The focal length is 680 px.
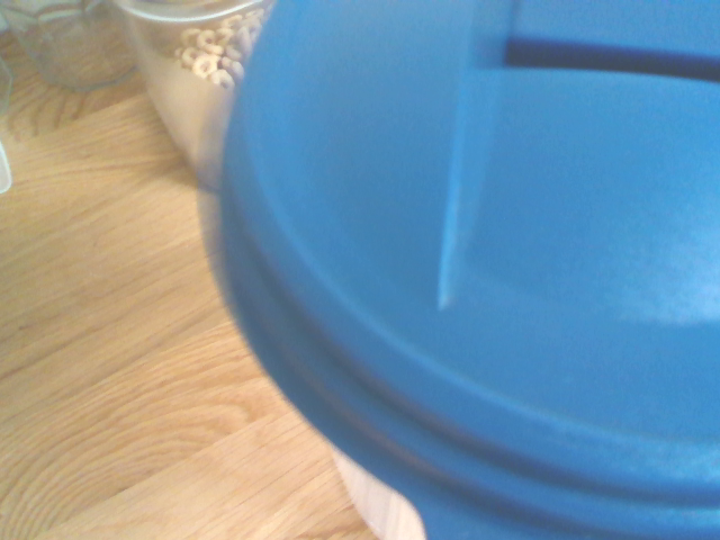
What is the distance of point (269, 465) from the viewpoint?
0.264 metres

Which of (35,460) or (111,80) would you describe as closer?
(35,460)

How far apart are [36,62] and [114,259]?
13.4 centimetres

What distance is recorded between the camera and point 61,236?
1.036ft

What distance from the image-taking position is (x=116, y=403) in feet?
0.909

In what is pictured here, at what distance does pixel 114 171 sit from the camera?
13.14 inches

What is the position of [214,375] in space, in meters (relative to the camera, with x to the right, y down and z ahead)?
(-0.061, 0.046, 0.282)

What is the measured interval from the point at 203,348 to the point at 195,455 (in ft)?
0.146

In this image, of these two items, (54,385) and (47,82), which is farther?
(47,82)

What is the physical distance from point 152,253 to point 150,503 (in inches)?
4.32

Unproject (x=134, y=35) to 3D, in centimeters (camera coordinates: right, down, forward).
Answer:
(-9.6, -9.6, 29.0)

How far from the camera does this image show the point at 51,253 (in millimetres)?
311

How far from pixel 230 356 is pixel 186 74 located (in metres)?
0.120

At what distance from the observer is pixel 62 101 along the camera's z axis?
35.4 cm

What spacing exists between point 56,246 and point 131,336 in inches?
2.37

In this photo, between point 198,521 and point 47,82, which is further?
point 47,82

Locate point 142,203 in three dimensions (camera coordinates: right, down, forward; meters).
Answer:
(-0.104, -0.029, 0.325)

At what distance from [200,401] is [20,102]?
0.631ft

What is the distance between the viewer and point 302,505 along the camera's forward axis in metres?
0.256

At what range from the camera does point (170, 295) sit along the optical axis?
30.1 cm

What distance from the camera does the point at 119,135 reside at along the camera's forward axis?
1.130 feet
